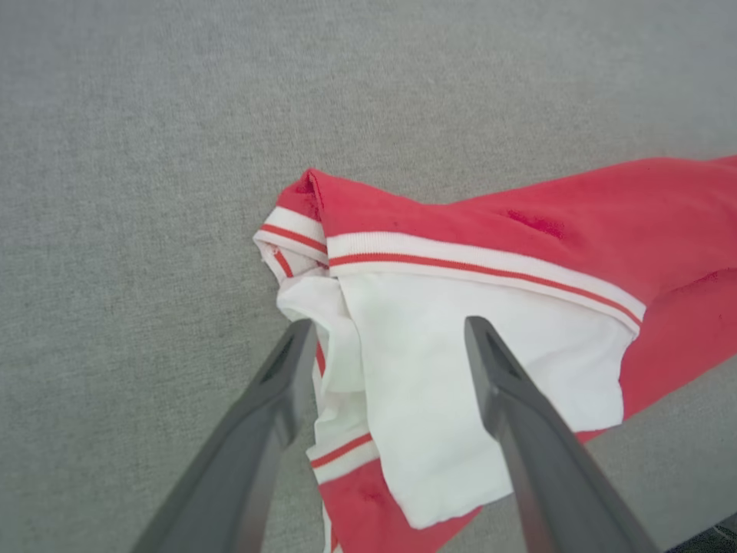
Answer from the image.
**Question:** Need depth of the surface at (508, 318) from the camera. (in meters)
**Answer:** 0.172 m

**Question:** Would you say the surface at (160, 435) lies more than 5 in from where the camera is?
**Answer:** yes

